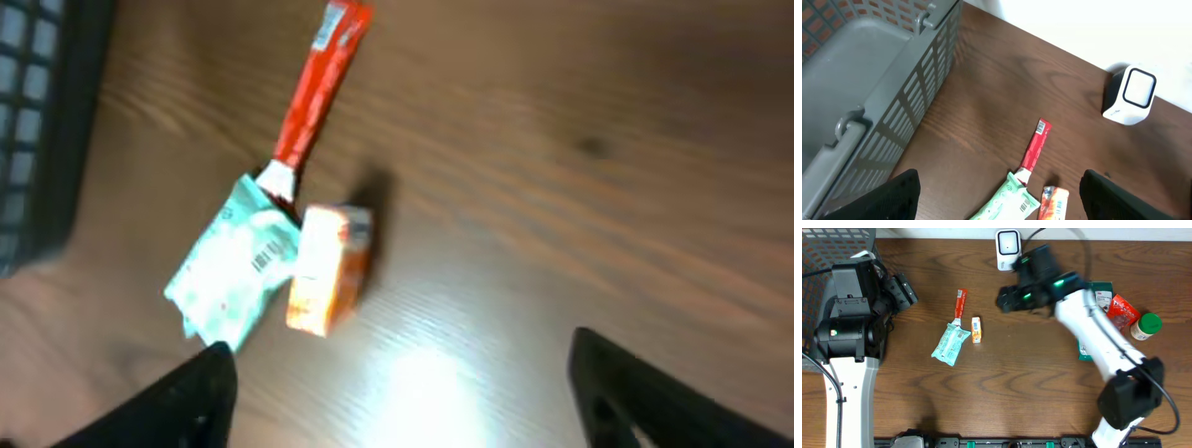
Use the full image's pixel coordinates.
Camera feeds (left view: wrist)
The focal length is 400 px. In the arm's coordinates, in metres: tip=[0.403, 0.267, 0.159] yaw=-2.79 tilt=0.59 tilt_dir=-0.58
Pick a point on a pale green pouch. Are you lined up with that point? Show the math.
Pale green pouch: at (234, 269)
Where the gripper would land: (493, 288)
Gap right in the image ≈ -0.181 m
Gap up in the image ≈ 0.007 m
Image right, in the arm's axes = (cos(yaw), sin(yaw)) = (cos(-2.79), sin(-2.79)) = (-0.939, -0.344)
Image up, in the arm's axes = (-sin(yaw), cos(yaw)) = (0.344, -0.939)
Move = gap right · image right + gap up · image up = -0.181 · (-0.939, -0.344) + 0.007 · (0.344, -0.939) = (0.172, 0.056) m
Goal = tip + move = (0.403, 0.267) + (0.172, 0.056) = (0.575, 0.323) m
Distance to move = √(0.172² + 0.056²) = 0.181 m
Lined up (within 0.02 m)? 0.181 ≥ 0.02, so no
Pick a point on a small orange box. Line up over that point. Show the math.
Small orange box: at (330, 269)
Where the gripper would land: (493, 288)
Gap right in the image ≈ -0.085 m
Gap up in the image ≈ 0.012 m
Image right, in the arm's axes = (cos(yaw), sin(yaw)) = (cos(-2.79), sin(-2.79)) = (-0.939, -0.344)
Image up, in the arm's axes = (-sin(yaw), cos(yaw)) = (0.344, -0.939)
Move = gap right · image right + gap up · image up = -0.085 · (-0.939, -0.344) + 0.012 · (0.344, -0.939) = (0.084, 0.018) m
Goal = tip + move = (0.403, 0.267) + (0.084, 0.018) = (0.487, 0.285) m
Distance to move = √(0.084² + 0.018²) = 0.086 m
Lined up already (within 0.02 m)? 0.086 ≥ 0.02, so no
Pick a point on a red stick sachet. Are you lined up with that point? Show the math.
Red stick sachet: at (316, 86)
Where the gripper would land: (493, 288)
Gap right in the image ≈ -0.120 m
Gap up in the image ≈ 0.135 m
Image right, in the arm's axes = (cos(yaw), sin(yaw)) = (cos(-2.79), sin(-2.79)) = (-0.939, -0.344)
Image up, in the arm's axes = (-sin(yaw), cos(yaw)) = (0.344, -0.939)
Move = gap right · image right + gap up · image up = -0.120 · (-0.939, -0.344) + 0.135 · (0.344, -0.939) = (0.159, -0.085) m
Goal = tip + move = (0.403, 0.267) + (0.159, -0.085) = (0.562, 0.182) m
Distance to move = √(0.159² + (-0.085)²) = 0.180 m
Lined up (within 0.02 m)? 0.180 ≥ 0.02, so no
